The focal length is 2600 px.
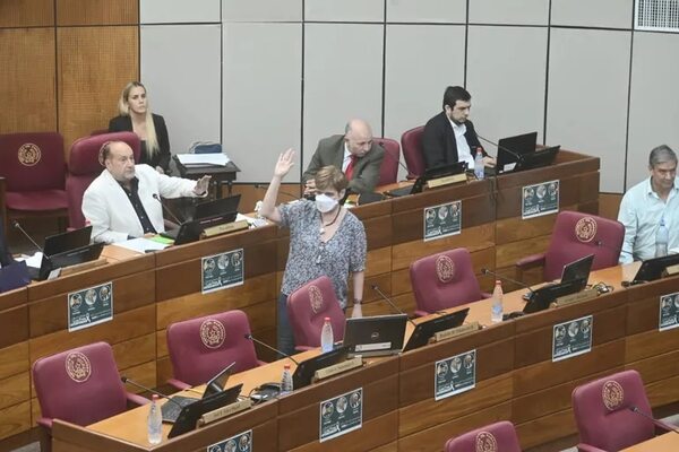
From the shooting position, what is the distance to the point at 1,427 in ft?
43.5

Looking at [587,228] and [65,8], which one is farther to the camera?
[65,8]

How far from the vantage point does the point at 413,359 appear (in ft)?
41.9

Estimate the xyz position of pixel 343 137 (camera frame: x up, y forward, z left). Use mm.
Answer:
(589, 17254, -26)

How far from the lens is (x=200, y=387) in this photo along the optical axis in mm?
12212

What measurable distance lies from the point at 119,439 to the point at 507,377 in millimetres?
3399

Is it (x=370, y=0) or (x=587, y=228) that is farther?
(x=370, y=0)

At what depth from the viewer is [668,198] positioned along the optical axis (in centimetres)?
1660

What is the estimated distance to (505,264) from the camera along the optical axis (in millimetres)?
17589

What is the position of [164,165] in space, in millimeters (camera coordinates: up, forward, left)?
(439, 18857, 1267)

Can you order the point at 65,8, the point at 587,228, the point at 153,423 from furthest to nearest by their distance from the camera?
the point at 65,8 > the point at 587,228 > the point at 153,423

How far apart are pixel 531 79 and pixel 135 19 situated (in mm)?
3081

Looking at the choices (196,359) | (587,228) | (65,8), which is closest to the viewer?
(196,359)

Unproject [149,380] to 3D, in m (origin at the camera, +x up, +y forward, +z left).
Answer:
(-0.87, 14.59, 1.06)

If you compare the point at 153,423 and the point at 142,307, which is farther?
the point at 142,307

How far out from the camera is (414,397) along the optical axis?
1287cm

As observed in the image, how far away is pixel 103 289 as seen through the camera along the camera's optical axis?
13.9 m

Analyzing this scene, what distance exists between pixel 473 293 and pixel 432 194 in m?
1.47

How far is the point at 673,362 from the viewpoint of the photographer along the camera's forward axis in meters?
15.1

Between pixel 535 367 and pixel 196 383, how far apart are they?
201 cm

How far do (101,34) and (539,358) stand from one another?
6611 millimetres

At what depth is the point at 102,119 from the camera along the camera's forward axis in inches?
776

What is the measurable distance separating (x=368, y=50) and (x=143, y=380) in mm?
6083
